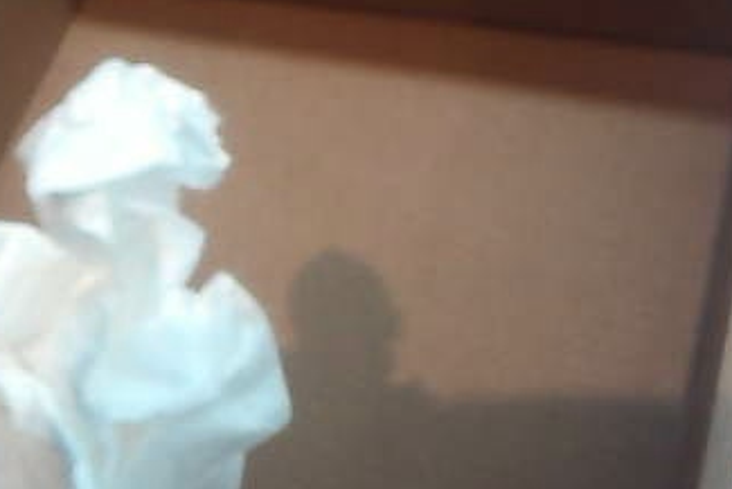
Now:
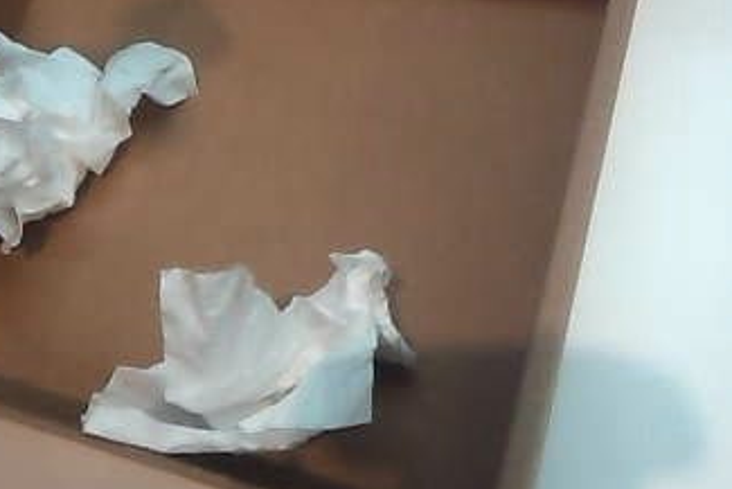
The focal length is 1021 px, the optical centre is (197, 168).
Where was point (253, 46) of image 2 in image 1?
[294, 150]
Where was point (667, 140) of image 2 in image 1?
out of view
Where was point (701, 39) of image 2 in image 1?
out of view
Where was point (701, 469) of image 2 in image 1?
out of view
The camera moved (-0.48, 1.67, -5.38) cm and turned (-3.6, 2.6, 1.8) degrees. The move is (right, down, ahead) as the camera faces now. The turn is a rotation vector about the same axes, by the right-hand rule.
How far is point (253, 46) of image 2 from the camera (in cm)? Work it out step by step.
Match in image 1: (294, 150)
Lens distortion: small
Corrected for the turn = (294, 150) rotated by (3.6, -2.6, -1.8) degrees = (246, 84)
Shift in y = 84 - 46 = 38 px
Pixels from centre = 84 - 168 = -84 px
Depth = (focal length × move down - pixels from centre × move ahead) / shift = (1021 × 1.67 - (-84) × (-5.38)) / 38 = (1705.07 - 451.92) / 38 = 1253.15 / 38 = 33.0 cm
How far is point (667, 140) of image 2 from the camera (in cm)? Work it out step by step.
Match in image 1: out of view, so can't triangulate
Depth by eye ≈ 27.9 cm
